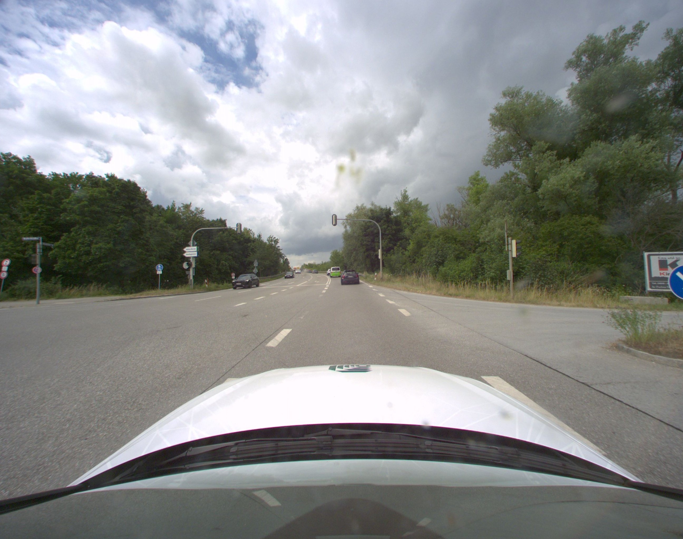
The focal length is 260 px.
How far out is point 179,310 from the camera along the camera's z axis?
35.6 ft

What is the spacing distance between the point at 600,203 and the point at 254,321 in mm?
23063

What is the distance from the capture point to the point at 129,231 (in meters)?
24.6

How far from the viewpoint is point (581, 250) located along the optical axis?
1487 cm

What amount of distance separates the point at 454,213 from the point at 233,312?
42244 millimetres

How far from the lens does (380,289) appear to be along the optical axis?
17931 mm

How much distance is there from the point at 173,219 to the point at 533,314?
47209mm

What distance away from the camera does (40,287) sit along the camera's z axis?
53.6 ft

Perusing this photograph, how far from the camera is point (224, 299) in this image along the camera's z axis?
15.1 meters

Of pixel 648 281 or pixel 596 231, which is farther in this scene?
pixel 596 231

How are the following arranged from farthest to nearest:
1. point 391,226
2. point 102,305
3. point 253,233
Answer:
point 253,233 > point 391,226 > point 102,305

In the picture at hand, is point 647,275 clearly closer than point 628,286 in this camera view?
Yes

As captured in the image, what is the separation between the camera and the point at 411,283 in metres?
20.4

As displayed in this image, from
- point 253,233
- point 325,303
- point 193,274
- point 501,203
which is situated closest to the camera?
point 325,303

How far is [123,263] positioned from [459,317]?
28.8 m

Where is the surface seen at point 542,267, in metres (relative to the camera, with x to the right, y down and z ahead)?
(10.13, -0.02, 13.17)

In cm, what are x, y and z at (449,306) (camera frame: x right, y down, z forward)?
(412, 151, 1018)

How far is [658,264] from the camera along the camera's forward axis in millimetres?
11612

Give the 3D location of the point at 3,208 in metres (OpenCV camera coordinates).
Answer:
(-34.98, -5.95, 26.04)

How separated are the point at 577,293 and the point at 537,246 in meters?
6.25

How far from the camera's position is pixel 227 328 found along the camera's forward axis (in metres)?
6.83

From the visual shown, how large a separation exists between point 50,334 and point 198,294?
15124 millimetres

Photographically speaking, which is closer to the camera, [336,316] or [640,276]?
[336,316]
